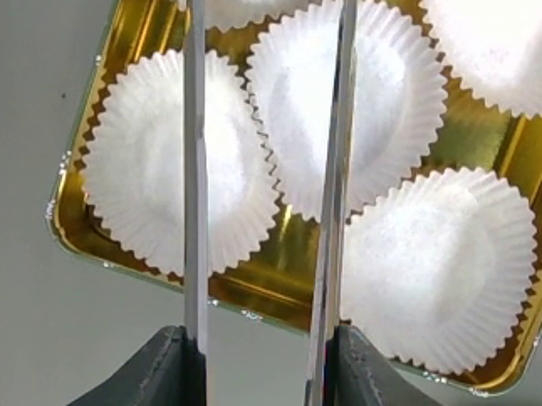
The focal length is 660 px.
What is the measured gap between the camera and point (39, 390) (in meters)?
0.27

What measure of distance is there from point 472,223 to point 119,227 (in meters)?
0.13

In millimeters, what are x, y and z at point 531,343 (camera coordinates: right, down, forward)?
(89, 48, 222)

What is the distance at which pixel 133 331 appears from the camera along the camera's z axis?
0.27 metres

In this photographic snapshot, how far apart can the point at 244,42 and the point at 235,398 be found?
0.14 metres

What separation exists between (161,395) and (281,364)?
173 mm

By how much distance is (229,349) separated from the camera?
0.27 m

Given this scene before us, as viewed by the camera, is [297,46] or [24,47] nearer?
[297,46]

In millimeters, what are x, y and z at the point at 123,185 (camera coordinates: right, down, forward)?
(-53, -6, 234)

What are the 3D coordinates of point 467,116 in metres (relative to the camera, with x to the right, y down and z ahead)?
(0.076, -0.033, 0.261)

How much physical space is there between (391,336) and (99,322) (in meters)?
0.12

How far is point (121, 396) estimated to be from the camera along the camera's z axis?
0.326 feet

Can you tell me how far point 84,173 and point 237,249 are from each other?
6.1 centimetres

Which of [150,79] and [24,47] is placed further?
[24,47]

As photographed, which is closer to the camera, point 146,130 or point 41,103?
point 146,130

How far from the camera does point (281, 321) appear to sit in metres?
0.23

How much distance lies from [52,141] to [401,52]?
13.9cm

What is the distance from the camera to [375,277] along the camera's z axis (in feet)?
0.78

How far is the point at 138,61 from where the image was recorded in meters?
0.24

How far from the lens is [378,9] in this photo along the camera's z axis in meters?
0.23

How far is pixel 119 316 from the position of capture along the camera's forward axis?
0.27m
